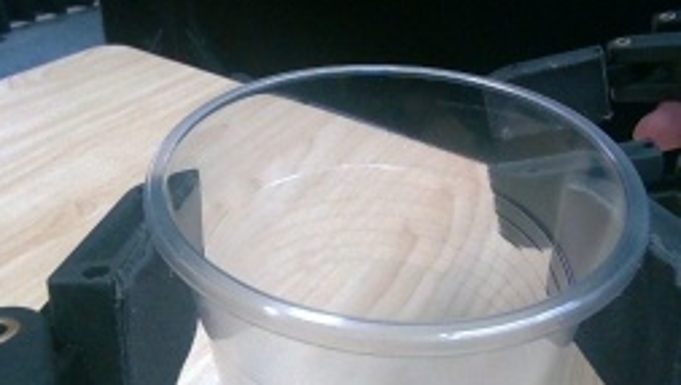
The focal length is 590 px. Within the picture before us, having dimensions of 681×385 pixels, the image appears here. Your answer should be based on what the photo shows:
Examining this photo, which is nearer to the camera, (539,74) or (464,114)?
(464,114)

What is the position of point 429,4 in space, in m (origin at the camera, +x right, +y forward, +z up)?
(0.169, 1.125, 0.360)

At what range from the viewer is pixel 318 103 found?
0.10m

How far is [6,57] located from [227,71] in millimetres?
994

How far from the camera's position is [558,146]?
94 millimetres

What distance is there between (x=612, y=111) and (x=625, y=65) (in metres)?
0.02

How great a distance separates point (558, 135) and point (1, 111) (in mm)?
430

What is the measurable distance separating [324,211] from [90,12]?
8.674 feet

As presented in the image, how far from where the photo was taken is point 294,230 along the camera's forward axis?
0.374 ft

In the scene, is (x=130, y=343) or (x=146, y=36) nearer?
(x=130, y=343)

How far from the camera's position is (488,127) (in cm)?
10.4

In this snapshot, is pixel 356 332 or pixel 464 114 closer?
pixel 356 332

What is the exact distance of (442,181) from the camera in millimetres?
112

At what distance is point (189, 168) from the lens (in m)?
0.09

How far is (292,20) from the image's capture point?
4.325 feet

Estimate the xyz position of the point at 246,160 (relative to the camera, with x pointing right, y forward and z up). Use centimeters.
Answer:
(-1.6, 9.8, 0.5)

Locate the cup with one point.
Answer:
[388, 319]

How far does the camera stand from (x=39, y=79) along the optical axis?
0.46 meters
